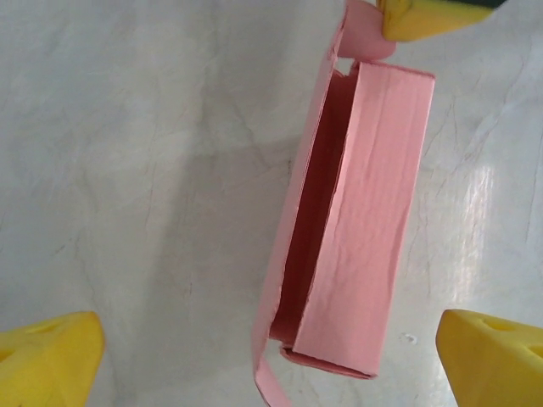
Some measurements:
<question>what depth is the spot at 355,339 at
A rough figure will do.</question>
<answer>15 centimeters</answer>
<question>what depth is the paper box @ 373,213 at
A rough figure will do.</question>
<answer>16 centimeters</answer>
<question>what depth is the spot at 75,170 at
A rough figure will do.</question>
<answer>28 centimeters</answer>
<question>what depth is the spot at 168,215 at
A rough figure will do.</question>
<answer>27 centimeters</answer>
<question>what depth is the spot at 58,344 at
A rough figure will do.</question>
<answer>8 centimeters</answer>
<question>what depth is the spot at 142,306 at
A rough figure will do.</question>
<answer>26 centimeters</answer>
